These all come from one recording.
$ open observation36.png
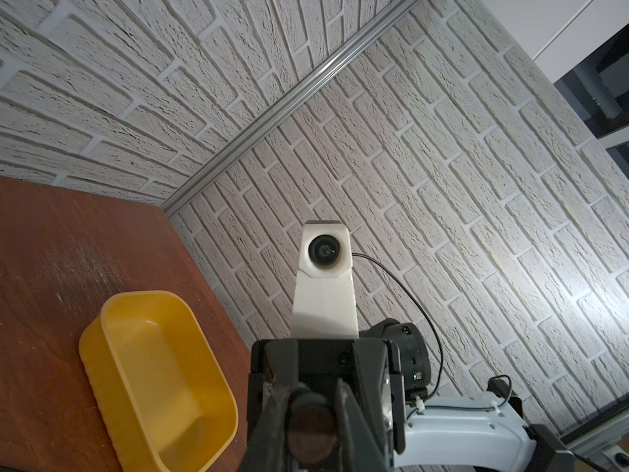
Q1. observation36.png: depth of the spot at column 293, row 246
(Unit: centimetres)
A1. Approx. 72.3 centimeters

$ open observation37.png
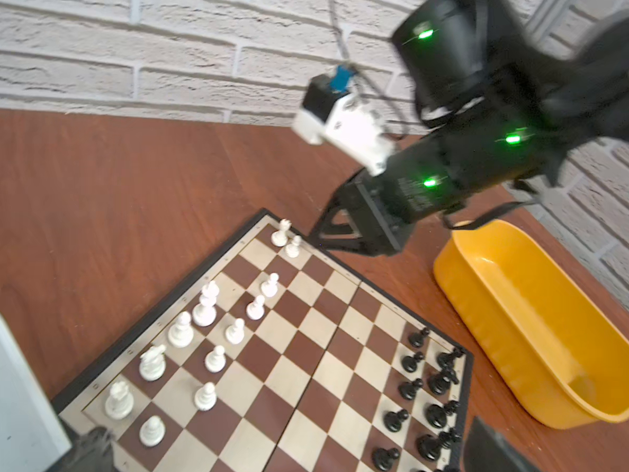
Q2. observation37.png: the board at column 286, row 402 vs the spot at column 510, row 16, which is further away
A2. The board at column 286, row 402

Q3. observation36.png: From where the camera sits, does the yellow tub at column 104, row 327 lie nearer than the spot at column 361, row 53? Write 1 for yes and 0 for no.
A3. 1

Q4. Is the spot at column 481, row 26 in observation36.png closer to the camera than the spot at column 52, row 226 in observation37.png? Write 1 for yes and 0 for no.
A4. 0

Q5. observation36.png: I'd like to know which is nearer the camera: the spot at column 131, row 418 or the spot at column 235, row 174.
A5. The spot at column 131, row 418

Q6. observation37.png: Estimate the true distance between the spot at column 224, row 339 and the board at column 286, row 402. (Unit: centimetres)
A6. Approx. 7.3 centimeters

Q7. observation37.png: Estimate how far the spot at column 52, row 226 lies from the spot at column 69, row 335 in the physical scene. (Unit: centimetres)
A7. Approx. 11.7 centimeters

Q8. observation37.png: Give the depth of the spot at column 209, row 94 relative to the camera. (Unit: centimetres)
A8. Approx. 52.9 centimeters

